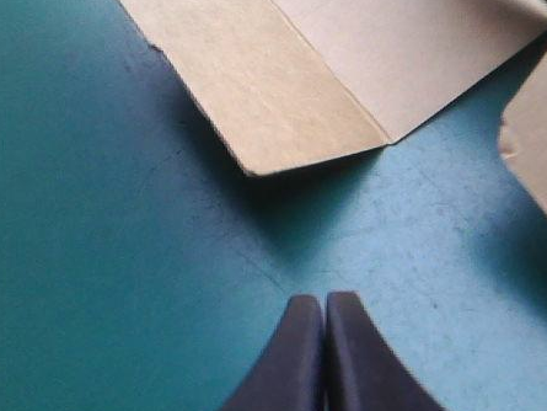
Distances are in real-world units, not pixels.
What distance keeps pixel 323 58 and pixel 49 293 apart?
169 mm

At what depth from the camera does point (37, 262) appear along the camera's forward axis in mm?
284

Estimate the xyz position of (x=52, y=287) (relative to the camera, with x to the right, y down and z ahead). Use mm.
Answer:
(-97, 36, 278)

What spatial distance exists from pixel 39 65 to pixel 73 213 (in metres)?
0.093

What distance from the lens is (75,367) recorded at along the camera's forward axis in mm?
262

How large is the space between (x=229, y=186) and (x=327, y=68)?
0.079m

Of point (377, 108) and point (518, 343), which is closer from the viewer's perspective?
point (518, 343)

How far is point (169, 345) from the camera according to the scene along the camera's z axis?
25.9cm

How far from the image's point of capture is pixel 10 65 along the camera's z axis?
335mm

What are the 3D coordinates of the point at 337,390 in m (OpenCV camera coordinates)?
(0.009, 0.027, 0.091)

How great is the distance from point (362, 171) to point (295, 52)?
0.069 metres

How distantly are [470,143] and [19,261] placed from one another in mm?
212

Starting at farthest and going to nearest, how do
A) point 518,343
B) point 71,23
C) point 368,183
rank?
1. point 71,23
2. point 368,183
3. point 518,343

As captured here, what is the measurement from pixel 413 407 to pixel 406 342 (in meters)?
0.173

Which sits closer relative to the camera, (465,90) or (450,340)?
(450,340)

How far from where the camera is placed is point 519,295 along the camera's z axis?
24.4 cm

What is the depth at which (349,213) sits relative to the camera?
0.887ft

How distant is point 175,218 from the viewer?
283 mm

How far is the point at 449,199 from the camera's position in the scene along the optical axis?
0.265m

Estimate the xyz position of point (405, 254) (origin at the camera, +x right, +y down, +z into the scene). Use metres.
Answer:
(0.056, 0.021, 0.259)

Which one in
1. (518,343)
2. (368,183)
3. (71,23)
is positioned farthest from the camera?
(71,23)

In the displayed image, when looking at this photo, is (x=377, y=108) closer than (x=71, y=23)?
Yes

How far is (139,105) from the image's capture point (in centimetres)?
31.2
